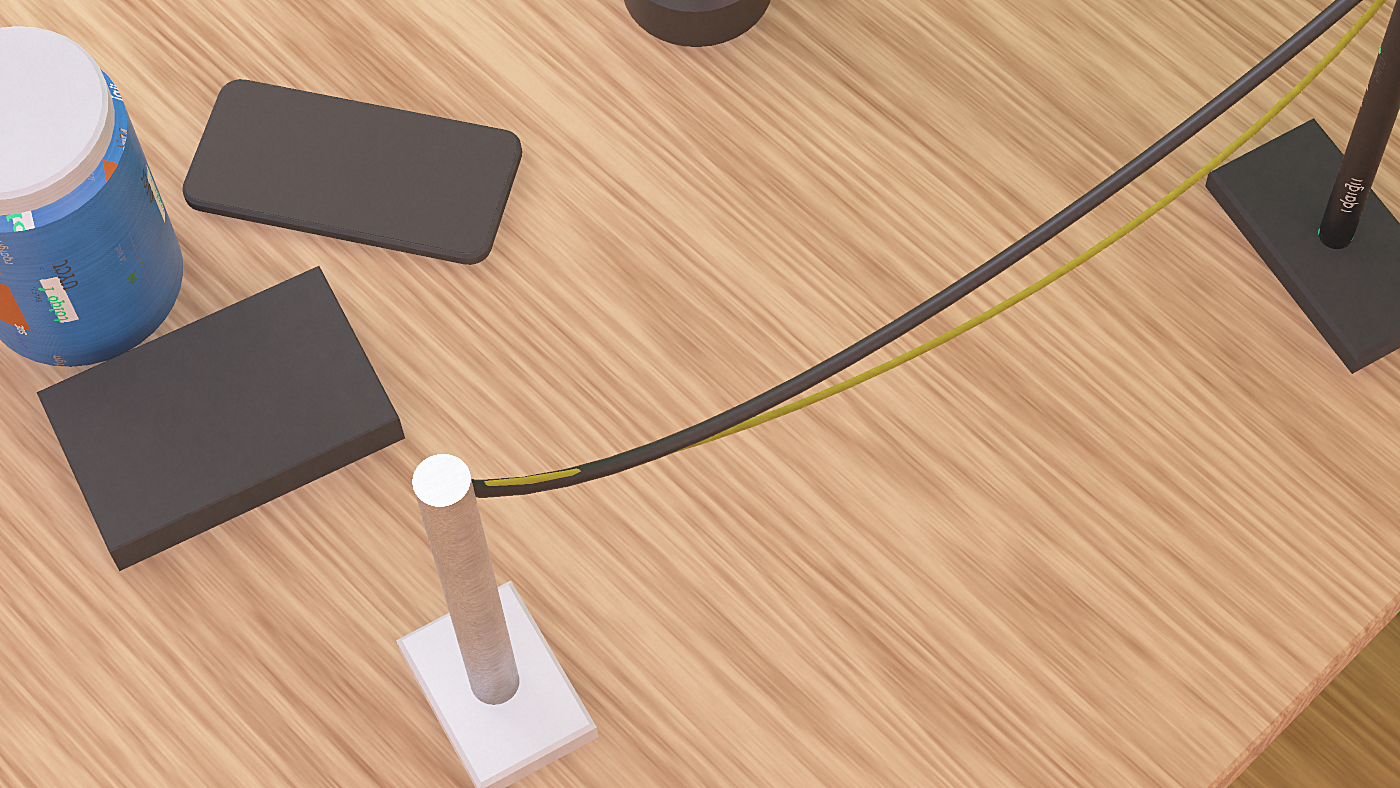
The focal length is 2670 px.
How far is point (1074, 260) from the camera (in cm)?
102.5
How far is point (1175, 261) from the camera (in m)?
1.158
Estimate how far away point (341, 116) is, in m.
1.196
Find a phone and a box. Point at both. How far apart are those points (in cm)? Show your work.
Phone: pixel (354, 171), depth ≈ 118.2 cm
Box: pixel (220, 417), depth ≈ 111.3 cm
Gap in the image plane ≈ 11.8 cm
Depth gap = 118.2 − 111.3 = 6.9 cm
Straight-line distance = √(gap in the image plane² + depth gap²) = √(11.8² + 6.9²) = 13.7 cm
